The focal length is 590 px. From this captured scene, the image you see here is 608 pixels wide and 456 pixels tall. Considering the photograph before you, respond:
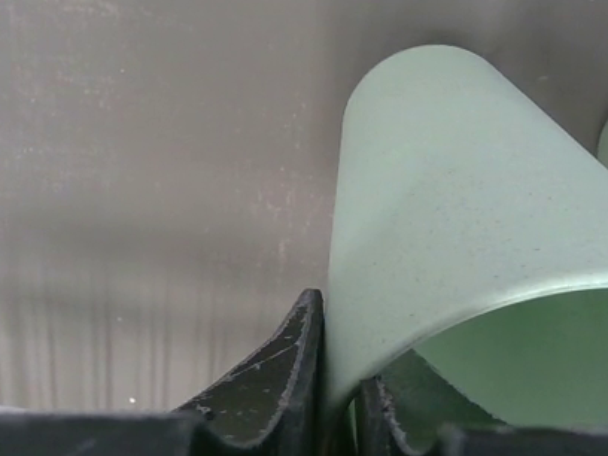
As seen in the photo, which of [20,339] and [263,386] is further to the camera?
[20,339]

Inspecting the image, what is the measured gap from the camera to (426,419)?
72 millimetres

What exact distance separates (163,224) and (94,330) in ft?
0.21

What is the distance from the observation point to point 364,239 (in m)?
0.12

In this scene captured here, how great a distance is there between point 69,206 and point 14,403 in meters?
0.11

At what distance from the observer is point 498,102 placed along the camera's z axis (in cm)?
14.1

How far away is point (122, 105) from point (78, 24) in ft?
0.10

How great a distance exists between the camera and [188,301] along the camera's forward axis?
260mm

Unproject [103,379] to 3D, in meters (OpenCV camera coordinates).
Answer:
(-0.093, 0.071, 0.282)

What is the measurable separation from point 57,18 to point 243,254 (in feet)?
0.36

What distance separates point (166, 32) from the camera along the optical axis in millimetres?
213

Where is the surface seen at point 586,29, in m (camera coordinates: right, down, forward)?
(0.099, -0.070, 0.196)

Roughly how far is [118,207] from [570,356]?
0.590 ft

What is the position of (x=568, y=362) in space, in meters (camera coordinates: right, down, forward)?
(0.065, 0.033, 0.139)

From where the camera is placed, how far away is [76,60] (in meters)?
0.22

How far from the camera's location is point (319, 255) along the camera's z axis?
0.800 feet

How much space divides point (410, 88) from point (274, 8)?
0.07 meters

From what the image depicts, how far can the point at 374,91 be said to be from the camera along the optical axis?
18.3 cm

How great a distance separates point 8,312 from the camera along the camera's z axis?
0.890 feet

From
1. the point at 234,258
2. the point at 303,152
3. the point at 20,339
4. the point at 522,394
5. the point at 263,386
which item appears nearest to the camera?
the point at 263,386

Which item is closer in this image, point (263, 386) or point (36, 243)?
point (263, 386)

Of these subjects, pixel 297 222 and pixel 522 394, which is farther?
pixel 297 222

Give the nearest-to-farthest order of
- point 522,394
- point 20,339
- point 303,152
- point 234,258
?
point 522,394, point 303,152, point 234,258, point 20,339
